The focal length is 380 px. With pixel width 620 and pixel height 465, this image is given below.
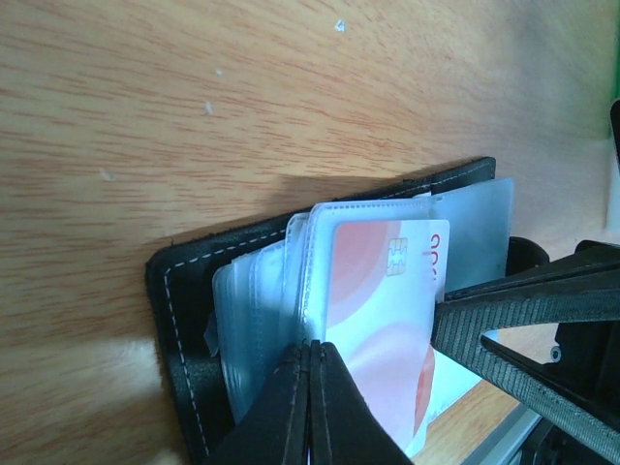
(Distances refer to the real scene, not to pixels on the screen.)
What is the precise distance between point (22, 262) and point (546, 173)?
268mm

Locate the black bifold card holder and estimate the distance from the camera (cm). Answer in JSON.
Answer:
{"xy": [184, 291], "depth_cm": 7.6}

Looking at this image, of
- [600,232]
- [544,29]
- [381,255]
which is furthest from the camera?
[600,232]

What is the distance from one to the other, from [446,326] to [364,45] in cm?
9.1

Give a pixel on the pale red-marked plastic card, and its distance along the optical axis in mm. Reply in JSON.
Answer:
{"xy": [378, 291], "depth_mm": 109}

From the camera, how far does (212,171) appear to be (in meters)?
0.079

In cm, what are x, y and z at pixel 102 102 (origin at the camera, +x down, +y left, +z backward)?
(-2.1, 3.4, -6.3)

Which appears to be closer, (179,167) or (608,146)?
(179,167)

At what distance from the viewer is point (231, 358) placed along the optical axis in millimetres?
84

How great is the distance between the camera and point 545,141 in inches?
8.81

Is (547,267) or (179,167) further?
(547,267)

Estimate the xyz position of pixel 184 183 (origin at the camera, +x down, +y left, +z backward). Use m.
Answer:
(-0.009, 0.024, -0.075)

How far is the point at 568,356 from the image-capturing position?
0.451 ft

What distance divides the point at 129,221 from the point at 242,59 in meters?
0.040

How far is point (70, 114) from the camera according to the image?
0.197 feet

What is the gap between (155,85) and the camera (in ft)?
0.223

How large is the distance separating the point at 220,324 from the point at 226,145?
38 mm

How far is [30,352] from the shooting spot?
6.2 centimetres

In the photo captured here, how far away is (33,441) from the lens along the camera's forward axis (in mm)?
65
